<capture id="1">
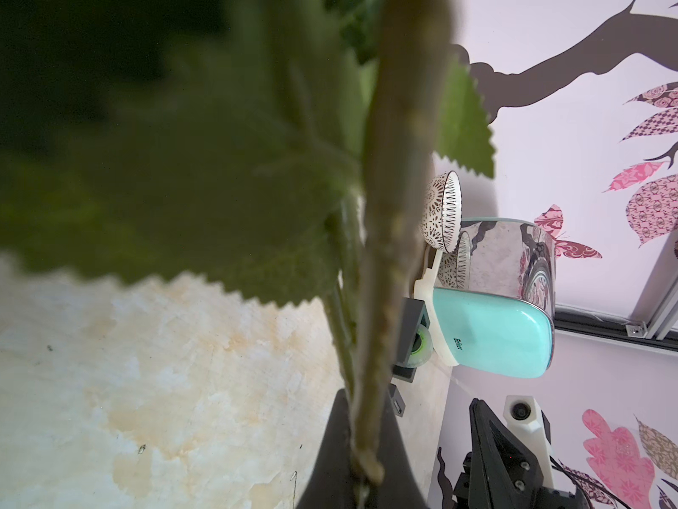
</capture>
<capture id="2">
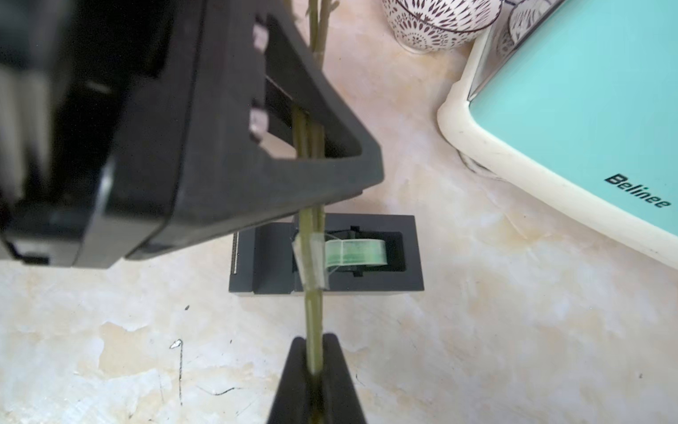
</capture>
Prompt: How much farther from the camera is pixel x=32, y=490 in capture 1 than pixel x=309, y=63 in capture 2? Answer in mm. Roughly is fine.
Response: 41

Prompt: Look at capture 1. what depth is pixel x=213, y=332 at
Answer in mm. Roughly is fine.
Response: 180

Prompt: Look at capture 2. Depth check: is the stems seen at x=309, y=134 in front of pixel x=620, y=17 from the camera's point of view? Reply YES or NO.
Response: YES

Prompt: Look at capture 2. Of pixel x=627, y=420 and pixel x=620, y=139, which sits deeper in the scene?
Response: pixel x=627, y=420

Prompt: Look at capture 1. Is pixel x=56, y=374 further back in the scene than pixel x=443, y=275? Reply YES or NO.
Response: NO

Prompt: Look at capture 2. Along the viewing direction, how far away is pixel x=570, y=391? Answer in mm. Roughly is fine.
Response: 248

